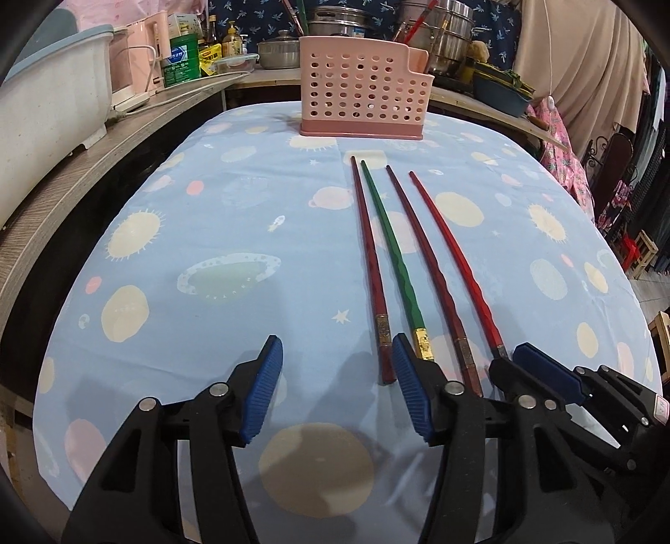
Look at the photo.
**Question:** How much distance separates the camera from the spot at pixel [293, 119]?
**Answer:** 14.6in

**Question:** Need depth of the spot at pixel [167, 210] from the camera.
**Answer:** 8.2in

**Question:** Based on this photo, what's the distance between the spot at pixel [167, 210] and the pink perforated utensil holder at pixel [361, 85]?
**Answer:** 10.9in

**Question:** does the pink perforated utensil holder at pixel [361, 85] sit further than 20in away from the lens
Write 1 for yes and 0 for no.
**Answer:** 0

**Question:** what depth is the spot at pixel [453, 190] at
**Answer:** 9.9in

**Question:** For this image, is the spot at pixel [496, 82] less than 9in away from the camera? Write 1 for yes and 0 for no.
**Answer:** 0

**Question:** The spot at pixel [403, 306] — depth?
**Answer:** 6.2in

